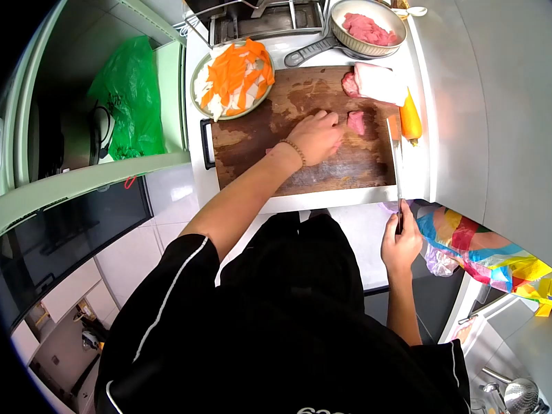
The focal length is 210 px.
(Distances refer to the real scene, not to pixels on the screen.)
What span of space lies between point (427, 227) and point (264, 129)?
1.606 ft

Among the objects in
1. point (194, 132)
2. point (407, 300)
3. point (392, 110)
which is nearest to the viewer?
point (407, 300)

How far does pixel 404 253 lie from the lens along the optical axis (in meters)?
0.34

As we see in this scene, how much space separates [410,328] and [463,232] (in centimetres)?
23.3

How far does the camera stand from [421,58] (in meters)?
0.34

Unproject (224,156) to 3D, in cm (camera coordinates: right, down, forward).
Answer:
(-12.0, -11.5, 47.5)

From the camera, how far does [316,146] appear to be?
0.36m

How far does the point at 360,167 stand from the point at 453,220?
0.891ft

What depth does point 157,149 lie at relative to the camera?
500 mm

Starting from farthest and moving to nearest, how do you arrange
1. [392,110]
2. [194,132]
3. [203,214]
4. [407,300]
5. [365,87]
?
[194,132] → [392,110] → [365,87] → [407,300] → [203,214]

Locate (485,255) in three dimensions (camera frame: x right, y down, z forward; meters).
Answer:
(0.374, 0.091, 0.236)

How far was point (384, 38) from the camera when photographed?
301 millimetres

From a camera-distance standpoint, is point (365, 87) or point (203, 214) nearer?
point (203, 214)

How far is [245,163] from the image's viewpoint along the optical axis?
1.558 ft

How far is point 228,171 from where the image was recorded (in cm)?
48.7

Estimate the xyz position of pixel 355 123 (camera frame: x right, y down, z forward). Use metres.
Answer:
(0.170, -0.186, 0.418)

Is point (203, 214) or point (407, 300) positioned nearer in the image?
point (203, 214)

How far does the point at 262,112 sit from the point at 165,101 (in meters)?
0.30

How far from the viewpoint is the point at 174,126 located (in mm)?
503

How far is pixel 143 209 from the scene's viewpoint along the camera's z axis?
4.650ft

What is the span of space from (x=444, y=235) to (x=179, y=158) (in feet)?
2.36

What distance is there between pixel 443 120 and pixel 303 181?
1.304 ft
